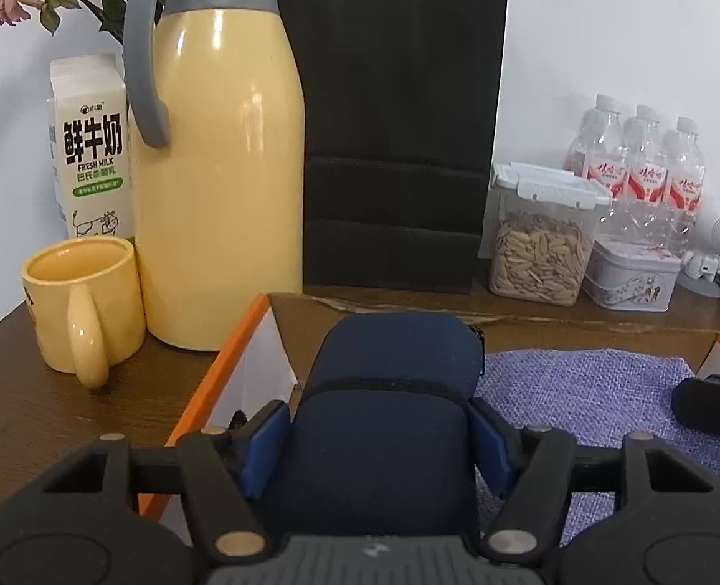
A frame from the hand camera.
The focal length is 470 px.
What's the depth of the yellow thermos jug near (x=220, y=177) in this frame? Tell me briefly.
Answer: 11.6 inches.
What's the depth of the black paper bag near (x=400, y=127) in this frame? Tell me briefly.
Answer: 16.2 inches.
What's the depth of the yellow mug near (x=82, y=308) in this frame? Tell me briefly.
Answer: 10.2 inches.
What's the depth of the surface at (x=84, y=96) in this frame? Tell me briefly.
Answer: 13.4 inches.
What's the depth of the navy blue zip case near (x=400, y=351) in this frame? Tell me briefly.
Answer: 6.3 inches.
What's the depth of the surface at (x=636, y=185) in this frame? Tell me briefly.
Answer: 18.9 inches.
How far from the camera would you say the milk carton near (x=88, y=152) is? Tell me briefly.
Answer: Maybe 14.3 inches.
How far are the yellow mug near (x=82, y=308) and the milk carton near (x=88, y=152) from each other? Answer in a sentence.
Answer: It's about 7.3 inches.
